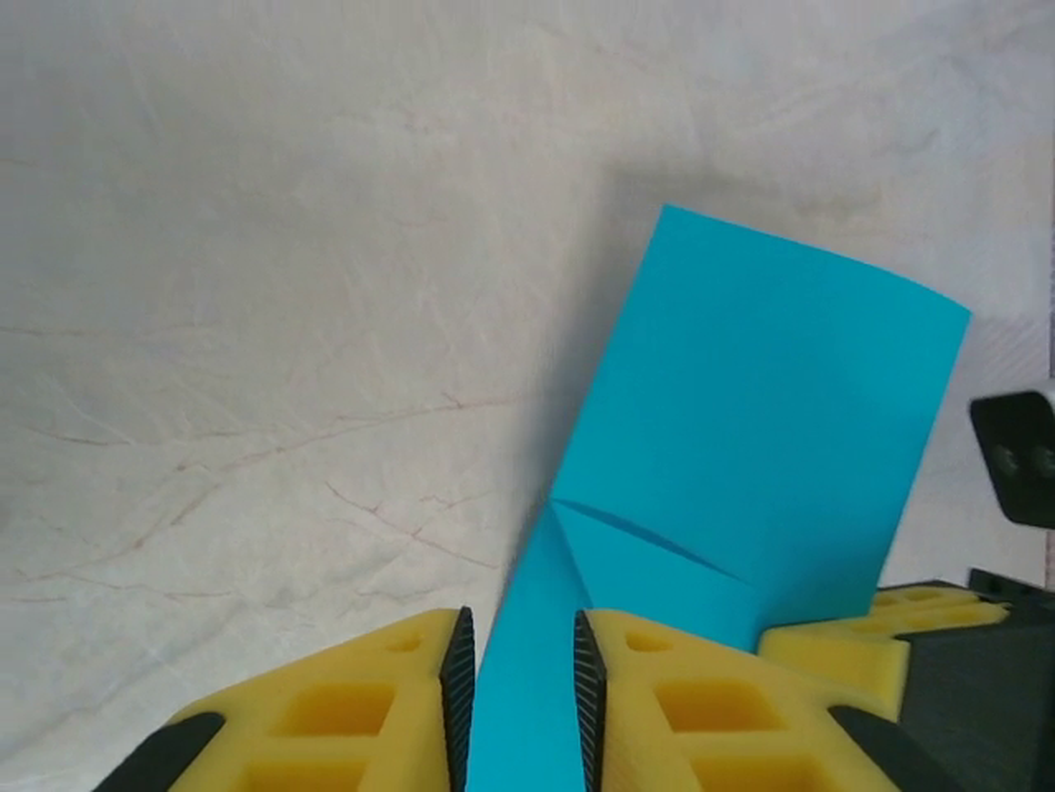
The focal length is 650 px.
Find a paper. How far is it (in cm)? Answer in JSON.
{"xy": [745, 449], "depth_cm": 18.9}
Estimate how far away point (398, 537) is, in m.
0.181
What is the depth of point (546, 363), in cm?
21.3
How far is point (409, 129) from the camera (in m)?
0.183
